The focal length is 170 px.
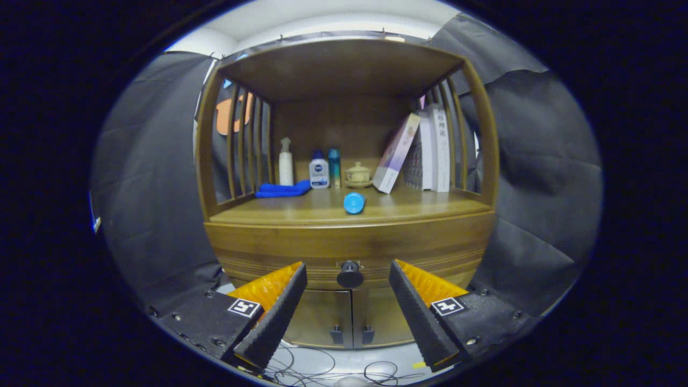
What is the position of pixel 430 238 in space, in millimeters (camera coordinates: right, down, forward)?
(127, 76, 240)

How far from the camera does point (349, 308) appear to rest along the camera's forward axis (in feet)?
0.887

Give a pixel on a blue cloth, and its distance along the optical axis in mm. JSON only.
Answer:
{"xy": [284, 190], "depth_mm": 438}

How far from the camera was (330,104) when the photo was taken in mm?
522

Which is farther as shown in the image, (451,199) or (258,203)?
(258,203)

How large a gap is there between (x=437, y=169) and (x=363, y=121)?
1.029ft

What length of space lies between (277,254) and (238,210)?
144 millimetres

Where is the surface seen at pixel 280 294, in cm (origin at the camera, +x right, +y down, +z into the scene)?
(-4.4, 7.2, 8.7)

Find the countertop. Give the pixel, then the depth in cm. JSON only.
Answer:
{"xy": [429, 207], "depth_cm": 27.8}

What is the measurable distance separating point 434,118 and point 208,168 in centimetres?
52.6

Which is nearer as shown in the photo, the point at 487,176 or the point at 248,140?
the point at 487,176

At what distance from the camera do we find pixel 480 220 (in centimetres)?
23.4

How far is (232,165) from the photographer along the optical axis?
1.084ft

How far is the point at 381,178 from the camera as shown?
0.434m

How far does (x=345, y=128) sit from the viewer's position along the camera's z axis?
0.544m

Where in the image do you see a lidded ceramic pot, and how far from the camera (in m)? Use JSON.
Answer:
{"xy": [357, 174], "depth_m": 0.492}

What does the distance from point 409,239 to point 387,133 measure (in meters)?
0.447

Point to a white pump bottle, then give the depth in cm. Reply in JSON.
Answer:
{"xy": [285, 162], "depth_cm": 51.9}

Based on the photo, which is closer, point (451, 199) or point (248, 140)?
point (451, 199)

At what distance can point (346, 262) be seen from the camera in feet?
0.786

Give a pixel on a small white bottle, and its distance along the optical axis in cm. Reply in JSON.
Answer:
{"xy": [319, 171], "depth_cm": 52.8}

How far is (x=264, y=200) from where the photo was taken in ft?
1.299

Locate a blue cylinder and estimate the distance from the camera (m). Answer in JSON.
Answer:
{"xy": [355, 202], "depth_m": 0.263}
